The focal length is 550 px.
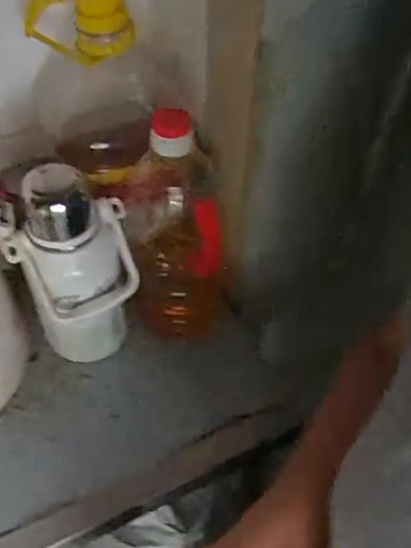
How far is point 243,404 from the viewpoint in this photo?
61.2 cm

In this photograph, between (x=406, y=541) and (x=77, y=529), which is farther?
(x=77, y=529)

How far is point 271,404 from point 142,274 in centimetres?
20.5

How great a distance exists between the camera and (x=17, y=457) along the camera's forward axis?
1.858ft

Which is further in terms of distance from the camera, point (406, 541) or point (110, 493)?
point (110, 493)

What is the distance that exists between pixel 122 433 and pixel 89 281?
173 mm

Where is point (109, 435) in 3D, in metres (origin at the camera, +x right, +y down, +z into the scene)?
(-0.105, 0.175, 0.586)

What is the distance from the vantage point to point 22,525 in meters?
0.523

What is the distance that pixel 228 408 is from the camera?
0.610 m

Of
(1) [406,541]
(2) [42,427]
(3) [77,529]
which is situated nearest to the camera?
(1) [406,541]

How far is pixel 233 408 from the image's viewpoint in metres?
0.611

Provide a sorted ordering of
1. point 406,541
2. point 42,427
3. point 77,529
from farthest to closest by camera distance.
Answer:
point 42,427, point 77,529, point 406,541

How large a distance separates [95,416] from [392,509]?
410 mm

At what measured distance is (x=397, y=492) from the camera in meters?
0.251

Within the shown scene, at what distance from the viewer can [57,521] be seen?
0.524 metres

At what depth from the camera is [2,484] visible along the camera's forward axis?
547 mm

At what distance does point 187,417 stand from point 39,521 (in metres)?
0.183

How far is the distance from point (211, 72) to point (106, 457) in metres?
0.420

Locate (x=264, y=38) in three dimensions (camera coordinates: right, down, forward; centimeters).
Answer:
(4.9, -19.9, 48.1)

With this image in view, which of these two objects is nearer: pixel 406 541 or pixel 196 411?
pixel 406 541

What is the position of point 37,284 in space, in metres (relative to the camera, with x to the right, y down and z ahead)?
(-0.167, 0.011, 0.535)

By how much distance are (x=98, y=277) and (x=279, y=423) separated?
250mm

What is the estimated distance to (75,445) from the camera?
0.578 meters
